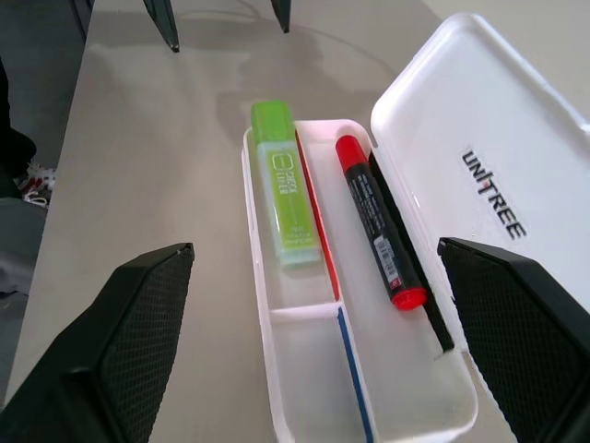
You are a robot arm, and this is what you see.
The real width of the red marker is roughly 1.5 cm.
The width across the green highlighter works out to 2.4 cm.
